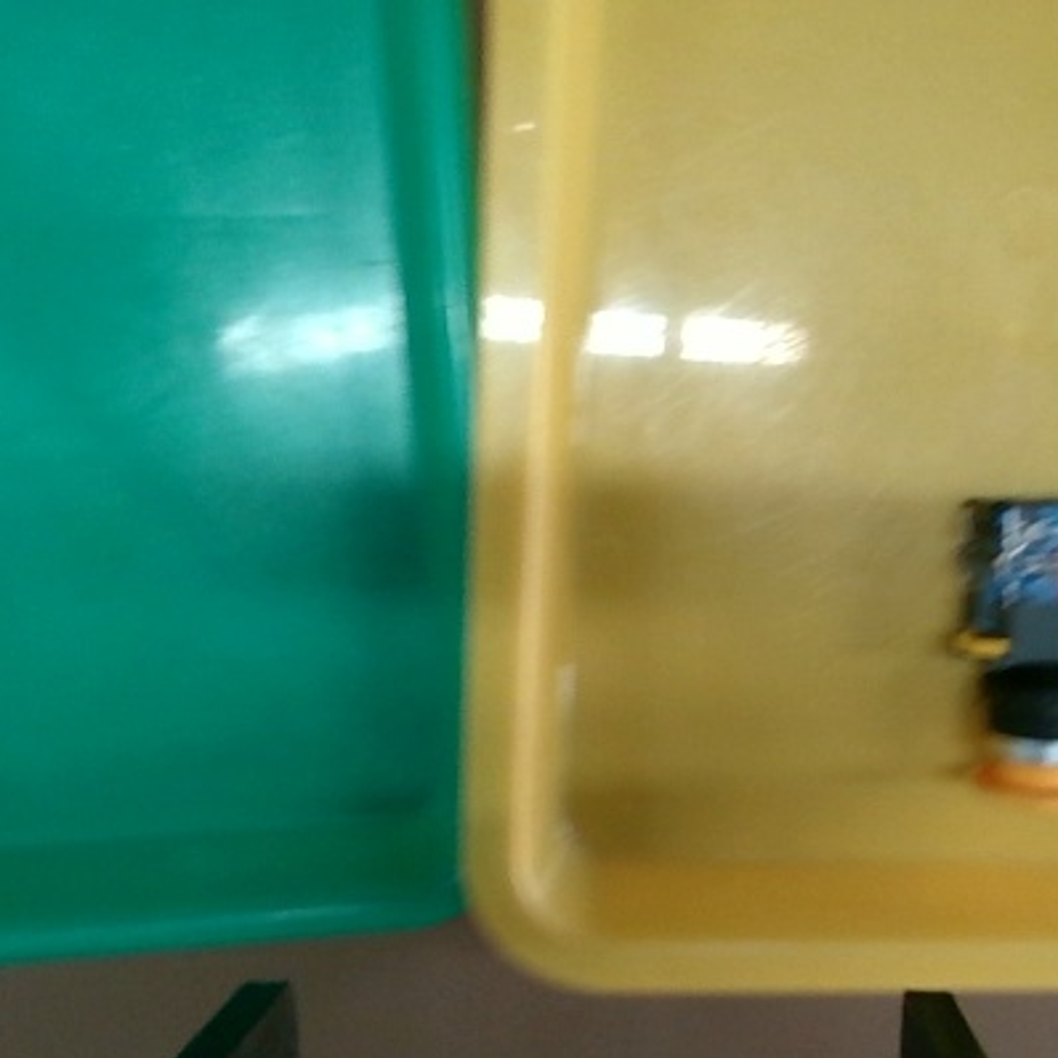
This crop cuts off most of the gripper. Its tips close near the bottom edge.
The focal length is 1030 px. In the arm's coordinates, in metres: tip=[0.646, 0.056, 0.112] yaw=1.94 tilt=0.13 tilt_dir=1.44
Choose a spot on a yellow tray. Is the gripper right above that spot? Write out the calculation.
Yellow tray: at (844, 267)
Spot straight below the gripper: (584, 795)
Error right in the picture ≈ 0.068 m
Error up in the picture ≈ 0.134 m
Picture right, in the arm's axes = (cos(yaw), sin(yaw)) = (cos(1.94), sin(1.94)) = (-0.361, 0.933)
Picture up, in the arm's axes = (-sin(yaw), cos(yaw)) = (-0.933, -0.361)
Move = error right × picture right + error up × picture up = 0.068 × (-0.361, 0.933) + 0.134 × (-0.933, -0.361) = (-0.150, 0.015) m
Target = tip + move = (0.646, 0.056) + (-0.150, 0.015) = (0.496, 0.071) m
Length of the move = √((-0.150)² + 0.015²) = 0.151 m
Lined up (within 0.02 m)? 0.151 ≥ 0.02, so no
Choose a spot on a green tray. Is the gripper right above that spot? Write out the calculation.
Green tray: at (147, 291)
Spot straight below the gripper: (584, 795)
Error right in the picture ≈ -0.097 m
Error up in the picture ≈ 0.128 m
Picture right, in the arm's axes = (cos(yaw), sin(yaw)) = (cos(1.94), sin(1.94)) = (-0.361, 0.933)
Picture up, in the arm's axes = (-sin(yaw), cos(yaw)) = (-0.933, -0.361)
Move = error right × picture right + error up × picture up = -0.097 × (-0.361, 0.933) + 0.128 × (-0.933, -0.361) = (-0.084, -0.137) m
Target = tip + move = (0.646, 0.056) + (-0.084, -0.137) = (0.562, -0.081) m
Length of the move = √((-0.084)² + (-0.137)²) = 0.161 m
Lined up (within 0.02 m)? 0.161 ≥ 0.02, so no
